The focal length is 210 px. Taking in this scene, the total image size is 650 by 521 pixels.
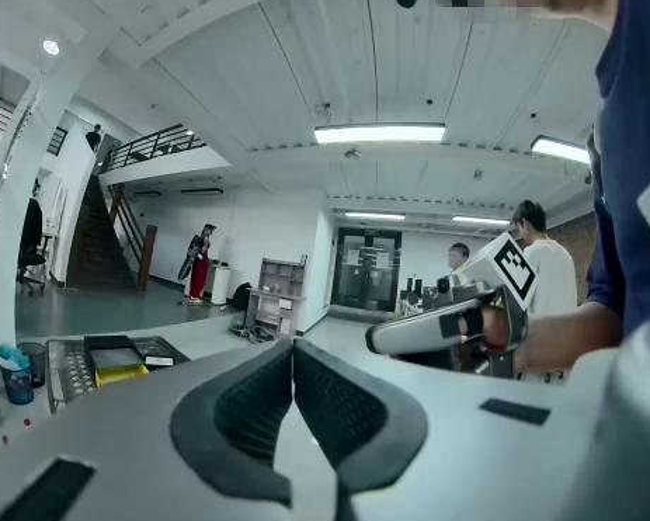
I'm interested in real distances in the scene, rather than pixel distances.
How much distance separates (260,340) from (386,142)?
3.221 metres

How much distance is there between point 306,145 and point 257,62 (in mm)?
1374

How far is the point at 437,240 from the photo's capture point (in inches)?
224.03

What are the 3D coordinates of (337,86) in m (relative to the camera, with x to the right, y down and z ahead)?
(0.171, -1.608, 1.603)

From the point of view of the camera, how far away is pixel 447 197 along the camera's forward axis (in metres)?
3.843

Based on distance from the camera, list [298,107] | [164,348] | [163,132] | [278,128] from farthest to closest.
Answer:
[163,132] > [278,128] > [298,107] > [164,348]

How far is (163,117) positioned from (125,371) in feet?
24.817

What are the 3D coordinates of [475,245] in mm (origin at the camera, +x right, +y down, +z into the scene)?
(4227, -341, 5461)

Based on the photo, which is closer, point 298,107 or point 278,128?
point 298,107

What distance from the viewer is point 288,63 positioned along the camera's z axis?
134.6 cm

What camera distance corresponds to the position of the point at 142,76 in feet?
3.374

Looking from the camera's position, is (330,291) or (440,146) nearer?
(440,146)

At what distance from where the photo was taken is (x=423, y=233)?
578.8 centimetres

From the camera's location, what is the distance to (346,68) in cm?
138.5

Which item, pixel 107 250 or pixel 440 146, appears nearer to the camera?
pixel 440 146

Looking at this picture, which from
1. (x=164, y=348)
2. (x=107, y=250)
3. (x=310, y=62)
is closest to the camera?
(x=164, y=348)

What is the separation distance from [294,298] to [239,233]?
1.810m

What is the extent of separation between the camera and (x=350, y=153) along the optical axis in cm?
218.5

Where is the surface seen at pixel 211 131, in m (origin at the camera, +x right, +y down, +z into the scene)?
(-1.345, -1.559, 2.032)

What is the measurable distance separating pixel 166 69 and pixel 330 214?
4.094m

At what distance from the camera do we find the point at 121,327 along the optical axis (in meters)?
1.522

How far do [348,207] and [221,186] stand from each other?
2.942 metres

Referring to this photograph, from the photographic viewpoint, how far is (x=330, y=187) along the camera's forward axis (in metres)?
4.036
